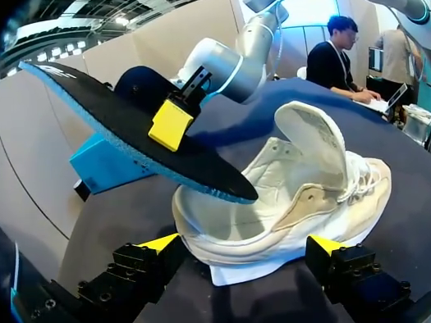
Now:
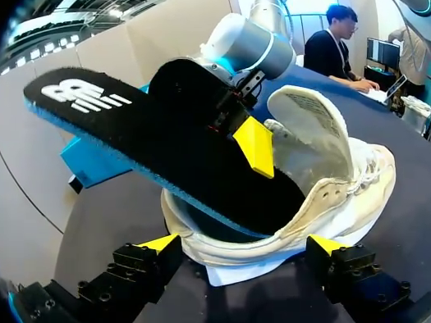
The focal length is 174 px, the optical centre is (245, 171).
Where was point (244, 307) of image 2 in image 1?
[247, 308]
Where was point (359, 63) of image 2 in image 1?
[361, 73]
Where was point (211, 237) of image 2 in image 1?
[215, 236]
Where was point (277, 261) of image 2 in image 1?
[278, 262]
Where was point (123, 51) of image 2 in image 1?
[129, 60]
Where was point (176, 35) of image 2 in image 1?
[181, 46]
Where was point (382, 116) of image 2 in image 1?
[381, 126]
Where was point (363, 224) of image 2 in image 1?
[356, 232]
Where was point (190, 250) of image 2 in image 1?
[195, 250]
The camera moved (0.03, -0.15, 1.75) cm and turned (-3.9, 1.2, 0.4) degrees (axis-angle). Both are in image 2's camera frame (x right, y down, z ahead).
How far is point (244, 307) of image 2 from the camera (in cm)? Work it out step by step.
In image 1: (247, 308)
Lens distortion: too large to triangulate
Depth by eye ≈ 14.1 cm
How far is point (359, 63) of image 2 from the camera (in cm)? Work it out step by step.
In image 1: (361, 73)
Lens distortion: too large to triangulate
Depth by eye ≈ 171.0 cm
